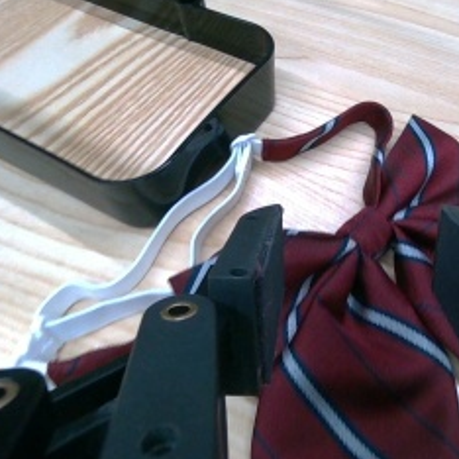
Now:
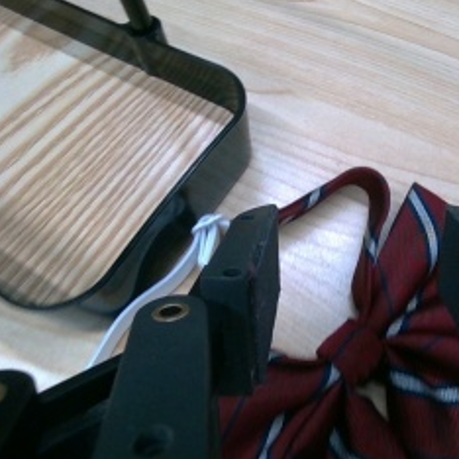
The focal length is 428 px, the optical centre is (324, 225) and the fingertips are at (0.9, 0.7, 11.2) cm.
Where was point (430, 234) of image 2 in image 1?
[428, 150]
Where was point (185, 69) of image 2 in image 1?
[222, 33]
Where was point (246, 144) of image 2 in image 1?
[272, 88]
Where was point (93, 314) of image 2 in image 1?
[144, 206]
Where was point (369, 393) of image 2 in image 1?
[380, 261]
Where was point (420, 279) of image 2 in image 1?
[420, 183]
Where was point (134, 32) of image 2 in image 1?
[182, 0]
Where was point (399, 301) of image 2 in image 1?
[403, 196]
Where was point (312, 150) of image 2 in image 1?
[326, 98]
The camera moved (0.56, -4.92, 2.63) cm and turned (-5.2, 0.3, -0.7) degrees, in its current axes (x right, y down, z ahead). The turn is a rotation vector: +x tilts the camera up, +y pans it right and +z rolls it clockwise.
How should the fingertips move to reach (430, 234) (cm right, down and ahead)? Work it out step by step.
In image 1: (428, 150)
Lens distortion: small
Without the rotation = (428, 150) rotated by (5.2, -0.3, 0.7) degrees = (429, 111)
Parallax in y = 111 − 234 = -123 px
Pixels from centre = 111 − 225 = -114 px
Depth = (focal length × move down − pixels from centre × move ahead) ÷ parallax = (428 × (-4.92) − (-114) × 2.63) ÷ (-123) = (-2105.76 − (-299.82)) ÷ (-123) = -1805.94 ÷ (-123) = 14.7 cm
Right of the camera = (x − centre x) × depth ÷ focal length = (430 − 324) × 14.7 ÷ 428 = 3.6 cm
Down from the camera = (y − centre y) × depth ÷ focal length = (234 − 225) × 14.7 ÷ 428 = 0.3 cm
Offset = (right, down, depth) − fingertips = (3.6, 0.3, 14.7) − (0.9, 0.7, 11.2) = (2.7, -0.4, 3.5) cm
If I closed now, would that point be between the fingertips? no
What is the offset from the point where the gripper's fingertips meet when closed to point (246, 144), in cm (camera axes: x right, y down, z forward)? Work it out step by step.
In image 1: (272, 88)
Lens distortion: small
Without the rotation = (272, 88) rotated by (5.2, -0.3, 0.7) degrees = (270, 43)
Parallax in y = 43 − 144 = -101 px
Pixels from centre = 43 − 225 = -182 px
Depth = (focal length × move down − pixels from centre × move ahead) ÷ parallax = (428 × (-4.92) − (-182) × 2.63) ÷ (-101) = (-2105.76 − (-478.66)) ÷ (-101) = -1627.1 ÷ (-101) = 16.1 cm
Right of the camera = (x − centre x) × depth ÷ focal length = (246 − 324) × 16.1 ÷ 428 = -2.9 cm
Down from the camera = (y − centre y) × depth ÷ focal length = (144 − 225) × 16.1 ÷ 428 = -3.0 cm
Offset = (right, down, depth) − fingertips = (-2.9, -3.0, 16.1) − (0.9, 0.7, 11.2) = (-3.8, -3.7, 4.9) cm
If I closed now, would that point be between the fingertips? no
